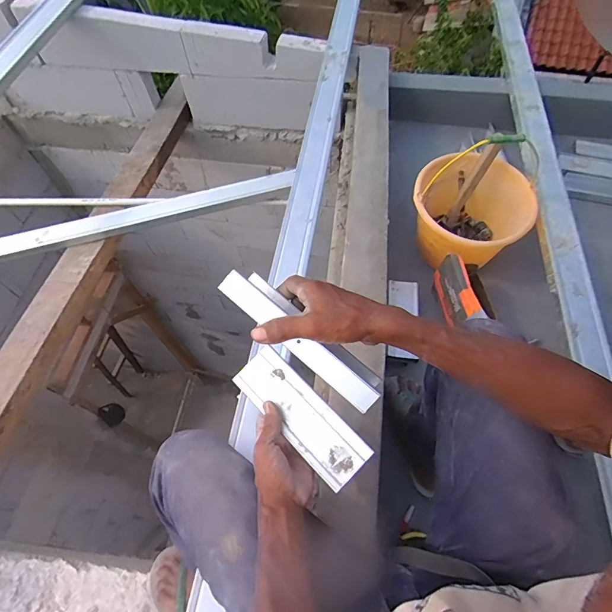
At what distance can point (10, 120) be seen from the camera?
1.725 metres

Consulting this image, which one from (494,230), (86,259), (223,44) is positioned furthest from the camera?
(223,44)

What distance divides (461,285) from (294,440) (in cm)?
54.6

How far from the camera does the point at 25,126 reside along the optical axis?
69.07 inches

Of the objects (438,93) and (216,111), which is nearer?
(438,93)

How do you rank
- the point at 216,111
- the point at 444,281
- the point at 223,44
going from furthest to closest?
the point at 216,111 → the point at 223,44 → the point at 444,281

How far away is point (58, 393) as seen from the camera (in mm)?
2299

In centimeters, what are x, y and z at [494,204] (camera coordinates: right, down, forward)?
(47.0, -25.4, 100.8)

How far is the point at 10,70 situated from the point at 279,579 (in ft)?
4.604

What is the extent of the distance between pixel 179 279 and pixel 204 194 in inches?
63.48

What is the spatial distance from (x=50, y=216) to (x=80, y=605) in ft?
5.541

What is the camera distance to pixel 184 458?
59.7 cm

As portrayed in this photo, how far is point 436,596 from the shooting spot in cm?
37.6

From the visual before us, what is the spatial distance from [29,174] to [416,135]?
69.86 inches

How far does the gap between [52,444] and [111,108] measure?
1.858 metres

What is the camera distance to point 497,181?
3.160ft

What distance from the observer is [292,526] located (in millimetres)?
490

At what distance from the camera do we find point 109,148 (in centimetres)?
183.9

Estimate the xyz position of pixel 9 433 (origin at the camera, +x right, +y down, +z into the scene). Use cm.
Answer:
(-154.5, 66.5, 210.0)

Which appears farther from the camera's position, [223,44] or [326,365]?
[223,44]

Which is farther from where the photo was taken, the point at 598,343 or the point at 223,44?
the point at 223,44

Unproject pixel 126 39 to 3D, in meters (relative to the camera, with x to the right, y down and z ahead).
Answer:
(-0.623, -0.926, 1.402)

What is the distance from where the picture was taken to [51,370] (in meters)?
2.211
